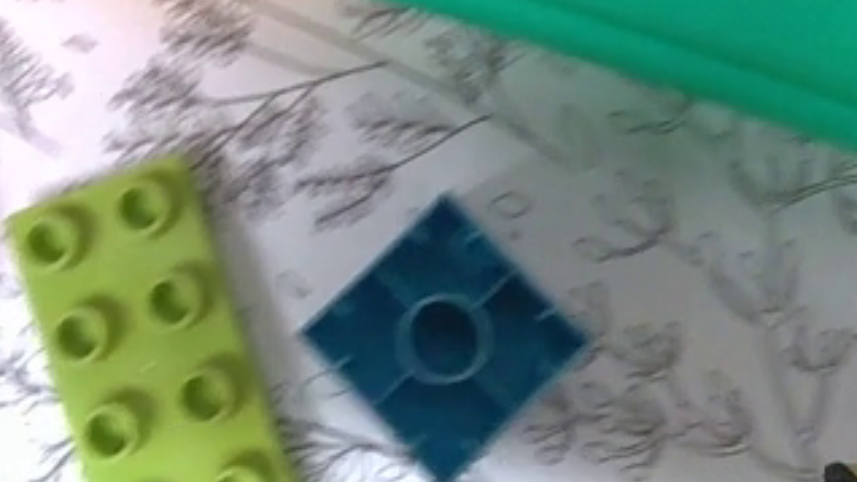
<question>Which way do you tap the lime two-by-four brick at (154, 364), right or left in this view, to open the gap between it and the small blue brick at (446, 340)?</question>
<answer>Left.</answer>
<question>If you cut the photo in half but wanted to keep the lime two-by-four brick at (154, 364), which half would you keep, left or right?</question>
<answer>Left.</answer>
